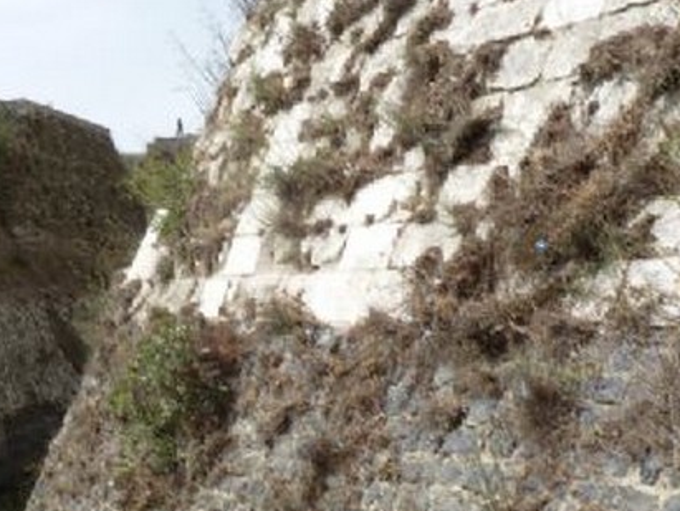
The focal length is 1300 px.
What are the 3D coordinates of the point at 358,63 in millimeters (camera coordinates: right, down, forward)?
(104, -1266, 8942)

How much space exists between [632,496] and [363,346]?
6.98 ft

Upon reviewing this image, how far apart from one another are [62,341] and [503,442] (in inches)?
773

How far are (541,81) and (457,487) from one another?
7.71 feet

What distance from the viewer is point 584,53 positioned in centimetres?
726

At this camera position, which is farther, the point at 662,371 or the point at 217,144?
the point at 217,144

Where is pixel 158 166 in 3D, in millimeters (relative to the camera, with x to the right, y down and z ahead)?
(-1487, -728, 10628)

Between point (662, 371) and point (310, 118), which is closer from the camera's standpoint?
point (662, 371)

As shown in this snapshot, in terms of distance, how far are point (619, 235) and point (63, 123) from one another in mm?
23063

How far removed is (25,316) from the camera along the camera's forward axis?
78.8 ft

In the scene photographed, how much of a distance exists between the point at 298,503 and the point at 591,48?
2.88 meters

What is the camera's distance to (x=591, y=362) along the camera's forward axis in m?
6.09

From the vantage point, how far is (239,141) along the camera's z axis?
31.7ft

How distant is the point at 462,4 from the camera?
8410mm

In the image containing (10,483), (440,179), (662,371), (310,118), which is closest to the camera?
(662,371)

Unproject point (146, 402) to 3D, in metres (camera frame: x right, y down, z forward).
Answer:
(-1.30, 0.99, 8.65)

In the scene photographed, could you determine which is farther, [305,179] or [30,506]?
[30,506]

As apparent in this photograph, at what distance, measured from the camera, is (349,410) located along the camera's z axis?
23.7 ft

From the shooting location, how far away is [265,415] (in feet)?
25.5

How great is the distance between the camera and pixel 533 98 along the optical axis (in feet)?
24.2

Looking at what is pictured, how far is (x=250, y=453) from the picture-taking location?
25.5 ft

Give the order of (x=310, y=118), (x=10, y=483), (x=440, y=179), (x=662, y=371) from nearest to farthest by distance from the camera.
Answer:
(x=662, y=371) < (x=440, y=179) < (x=310, y=118) < (x=10, y=483)

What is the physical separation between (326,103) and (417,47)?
880mm
